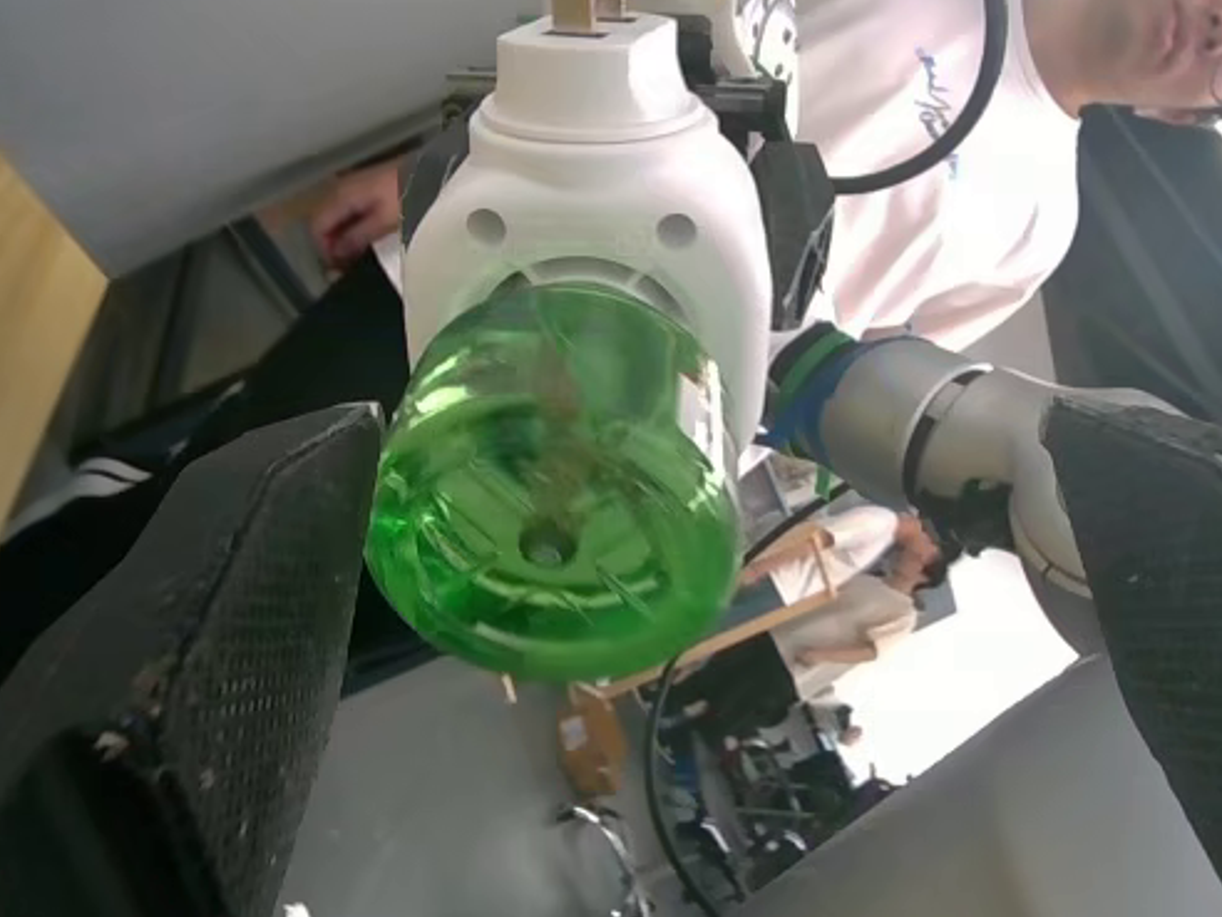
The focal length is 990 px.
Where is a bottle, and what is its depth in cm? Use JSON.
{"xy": [560, 500], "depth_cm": 10.1}
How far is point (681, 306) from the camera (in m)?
0.131
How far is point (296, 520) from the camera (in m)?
0.079
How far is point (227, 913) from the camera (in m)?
0.067
